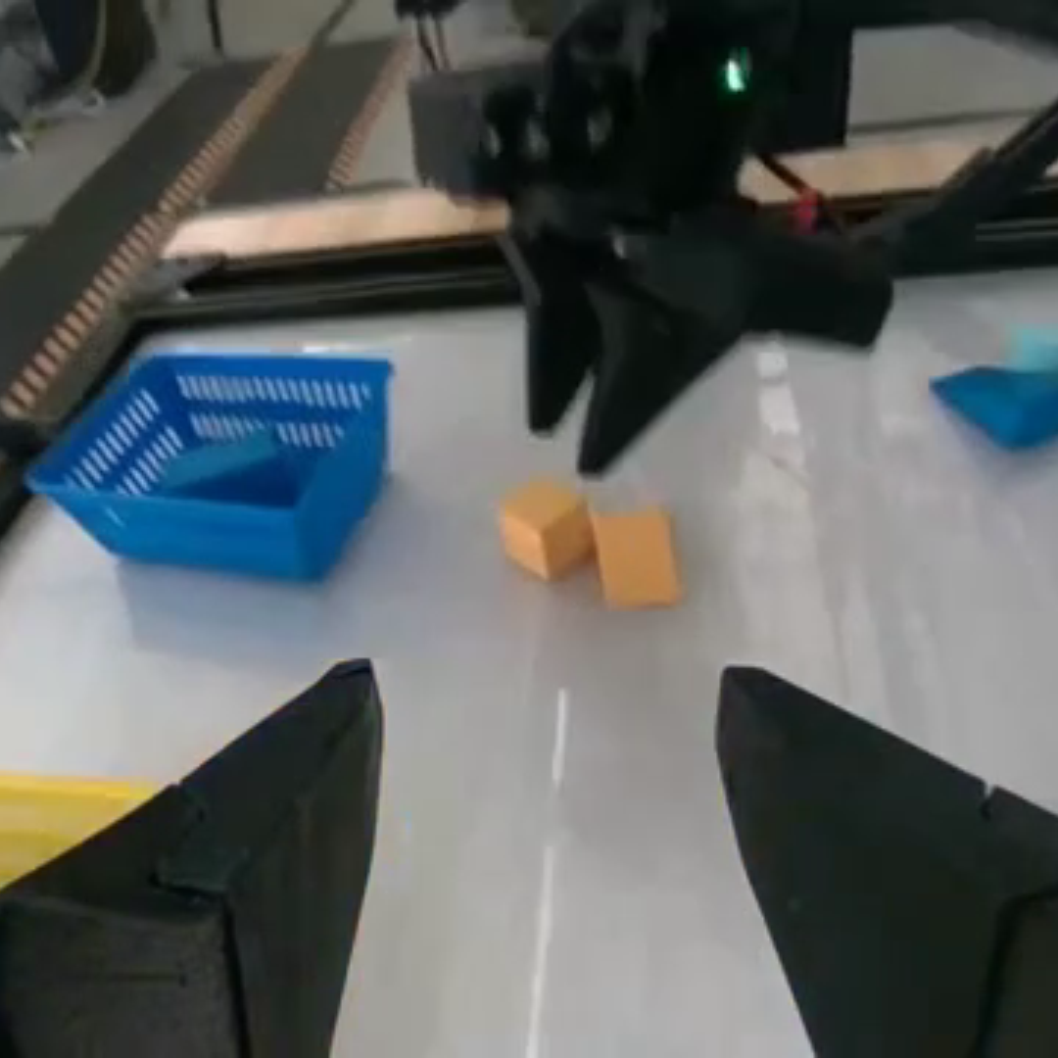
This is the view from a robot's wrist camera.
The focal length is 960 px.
- If a loop walks image rows from top to bottom, which of the pale teal block at pixel 1050,351 or the orange block at pixel 548,533 does it hit last?
= the orange block
- Suppose the pale teal block at pixel 1050,351 and a cup placed at the exact middle of the image trade positions. Which way does the pale teal block at pixel 1050,351 travel, left or right?
= left
- Measuring in pixels up from the bottom edge of the photo, is the pale teal block at pixel 1050,351 at a greater height than the orange block at pixel 548,533?
= yes
